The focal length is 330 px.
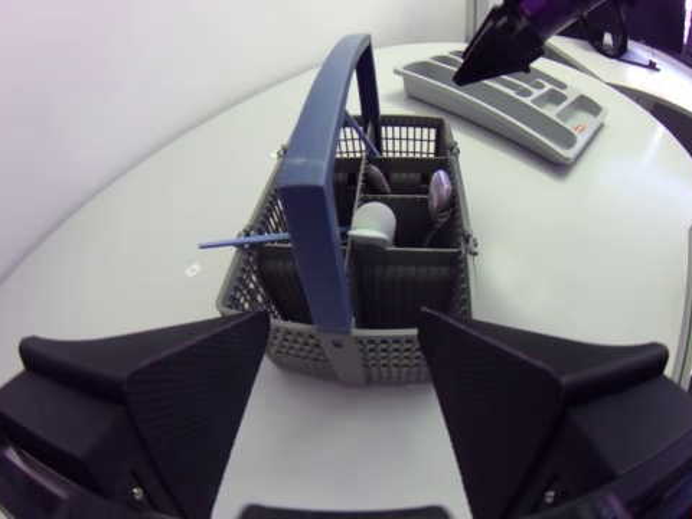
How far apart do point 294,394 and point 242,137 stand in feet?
1.504

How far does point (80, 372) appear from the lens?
37 mm

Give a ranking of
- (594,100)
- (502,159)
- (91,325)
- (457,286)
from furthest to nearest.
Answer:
1. (594,100)
2. (502,159)
3. (91,325)
4. (457,286)

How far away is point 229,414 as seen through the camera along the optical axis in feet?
0.252

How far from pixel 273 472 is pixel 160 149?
0.646m

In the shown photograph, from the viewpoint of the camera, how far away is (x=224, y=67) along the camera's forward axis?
1.920 ft

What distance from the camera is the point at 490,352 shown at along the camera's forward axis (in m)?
0.064

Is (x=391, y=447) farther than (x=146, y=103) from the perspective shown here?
No

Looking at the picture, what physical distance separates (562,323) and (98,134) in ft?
2.574

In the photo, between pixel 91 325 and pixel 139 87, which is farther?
pixel 139 87

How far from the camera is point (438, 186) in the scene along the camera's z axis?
0.777ft

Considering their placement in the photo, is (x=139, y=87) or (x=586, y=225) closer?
(x=586, y=225)

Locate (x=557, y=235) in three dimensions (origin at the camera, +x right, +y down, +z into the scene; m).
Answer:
(0.247, -0.023, 0.324)

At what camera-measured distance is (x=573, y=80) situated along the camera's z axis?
597 millimetres

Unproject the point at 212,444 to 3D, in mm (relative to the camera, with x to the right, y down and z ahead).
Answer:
(-33, 47, 68)

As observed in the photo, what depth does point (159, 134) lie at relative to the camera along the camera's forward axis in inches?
22.47

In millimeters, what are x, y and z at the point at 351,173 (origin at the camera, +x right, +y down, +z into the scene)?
(5, -77, 286)

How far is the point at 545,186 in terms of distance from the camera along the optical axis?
37.4cm

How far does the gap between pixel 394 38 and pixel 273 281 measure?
97.8 cm

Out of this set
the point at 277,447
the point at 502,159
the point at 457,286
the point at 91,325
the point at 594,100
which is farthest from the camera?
the point at 594,100

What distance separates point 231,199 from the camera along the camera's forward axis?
43.2 centimetres

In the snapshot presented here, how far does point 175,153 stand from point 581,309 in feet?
2.249

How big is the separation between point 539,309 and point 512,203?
0.146m
